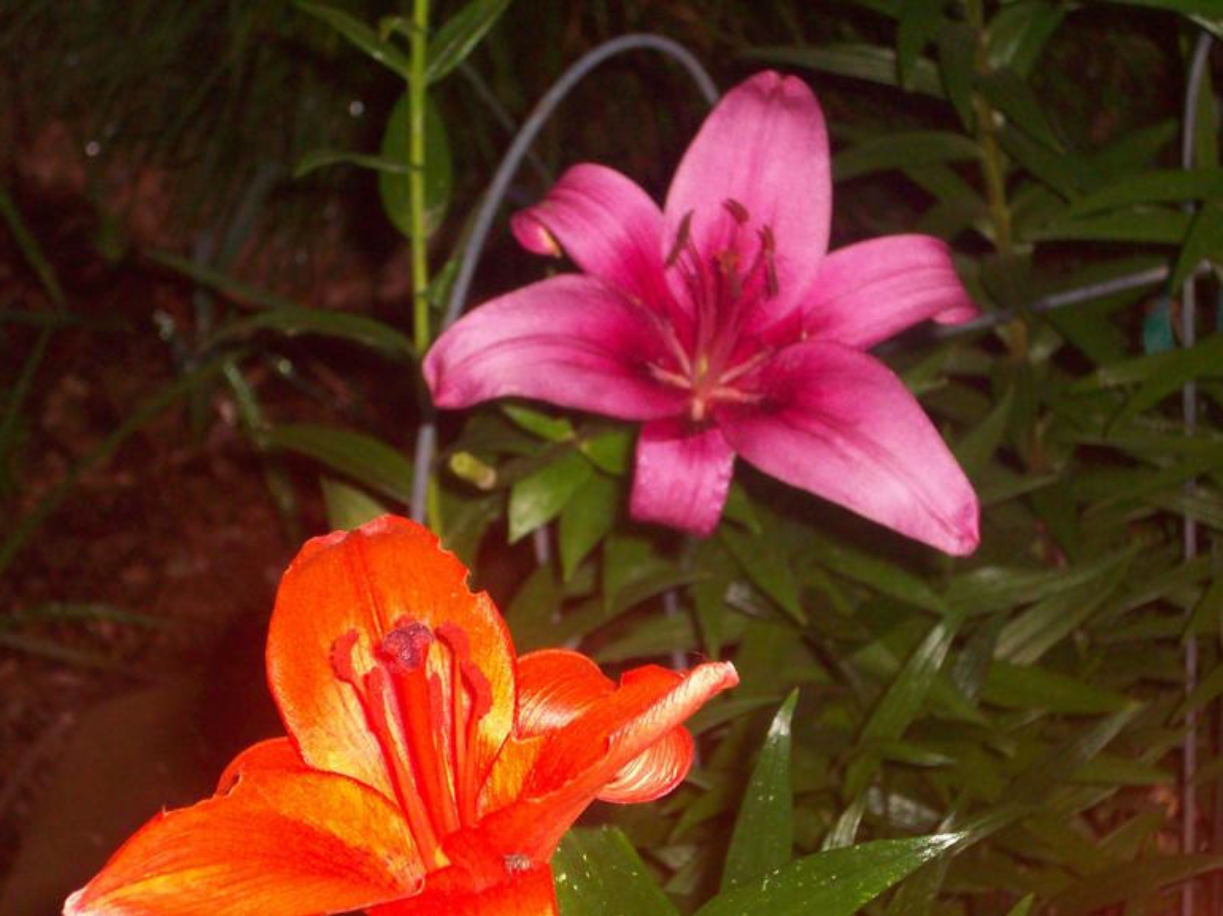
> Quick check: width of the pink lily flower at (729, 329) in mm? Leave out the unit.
142
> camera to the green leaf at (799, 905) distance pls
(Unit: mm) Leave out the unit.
517
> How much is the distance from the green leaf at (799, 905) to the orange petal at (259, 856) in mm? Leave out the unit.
131
